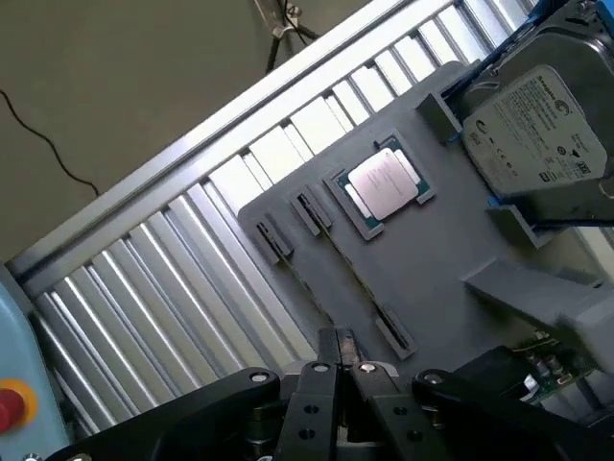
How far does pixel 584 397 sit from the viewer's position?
29.9 cm

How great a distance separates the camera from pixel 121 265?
12.15 inches

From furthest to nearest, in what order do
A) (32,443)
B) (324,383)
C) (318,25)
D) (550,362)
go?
(318,25), (32,443), (550,362), (324,383)

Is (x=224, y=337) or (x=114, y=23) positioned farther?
(x=114, y=23)

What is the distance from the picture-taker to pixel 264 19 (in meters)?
1.132

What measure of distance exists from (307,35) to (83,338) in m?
0.719

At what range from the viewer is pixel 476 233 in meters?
0.287

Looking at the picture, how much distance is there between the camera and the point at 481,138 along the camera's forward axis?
0.248 meters

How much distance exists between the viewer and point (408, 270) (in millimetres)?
291

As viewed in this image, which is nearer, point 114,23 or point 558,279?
point 558,279

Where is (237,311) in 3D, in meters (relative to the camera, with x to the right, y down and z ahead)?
(-0.056, 0.062, 0.307)

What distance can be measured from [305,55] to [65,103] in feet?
3.991

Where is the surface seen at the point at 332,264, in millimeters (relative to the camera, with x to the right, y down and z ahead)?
(20, 23, 293)

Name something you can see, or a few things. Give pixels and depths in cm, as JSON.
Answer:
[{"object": "square silver processor chip", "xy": [384, 183], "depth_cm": 27.4}, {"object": "hard drive", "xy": [537, 120], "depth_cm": 18.9}, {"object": "ram", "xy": [351, 275], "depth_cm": 29.3}]

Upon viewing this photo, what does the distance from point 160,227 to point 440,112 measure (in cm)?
22.8

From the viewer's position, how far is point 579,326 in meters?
0.153

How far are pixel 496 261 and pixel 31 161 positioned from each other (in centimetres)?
141.2

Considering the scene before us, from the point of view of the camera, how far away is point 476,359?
265mm
